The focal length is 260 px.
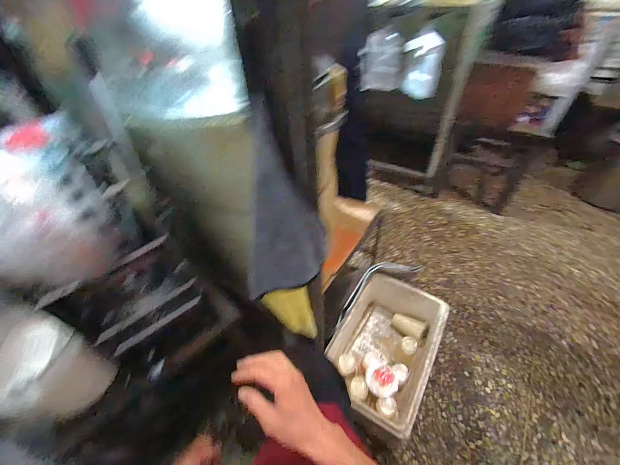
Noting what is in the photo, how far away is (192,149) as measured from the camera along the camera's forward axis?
62.1 centimetres

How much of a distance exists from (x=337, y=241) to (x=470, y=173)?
3.648 feet

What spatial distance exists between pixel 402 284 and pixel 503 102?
1.124 metres

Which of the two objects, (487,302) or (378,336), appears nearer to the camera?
(378,336)

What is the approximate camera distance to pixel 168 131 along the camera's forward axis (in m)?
0.574

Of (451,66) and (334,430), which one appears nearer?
(334,430)

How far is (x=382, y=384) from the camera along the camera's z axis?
0.781m

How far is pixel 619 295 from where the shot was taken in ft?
3.727

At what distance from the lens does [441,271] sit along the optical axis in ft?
4.035

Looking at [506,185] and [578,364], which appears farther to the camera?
[506,185]

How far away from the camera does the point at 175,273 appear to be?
1.851ft

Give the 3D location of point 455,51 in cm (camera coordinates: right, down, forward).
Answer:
(62.7, -77.8, 113.7)

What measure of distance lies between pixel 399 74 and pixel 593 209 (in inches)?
54.88

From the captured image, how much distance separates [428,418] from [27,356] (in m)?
1.063

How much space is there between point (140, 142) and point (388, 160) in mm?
1407

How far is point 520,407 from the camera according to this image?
86.2 cm

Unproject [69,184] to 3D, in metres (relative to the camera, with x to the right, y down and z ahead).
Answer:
(-0.289, -0.057, 0.317)

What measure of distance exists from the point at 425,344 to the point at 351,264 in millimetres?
453

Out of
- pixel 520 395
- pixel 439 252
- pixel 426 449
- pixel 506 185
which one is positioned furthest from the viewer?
pixel 506 185

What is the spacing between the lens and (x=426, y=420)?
0.847m

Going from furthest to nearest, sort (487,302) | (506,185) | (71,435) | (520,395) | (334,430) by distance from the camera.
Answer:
(506,185) > (487,302) > (520,395) > (71,435) > (334,430)

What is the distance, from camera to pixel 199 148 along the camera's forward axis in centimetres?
63.2

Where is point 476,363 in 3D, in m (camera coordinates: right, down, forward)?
(0.603, 0.476, 0.956)
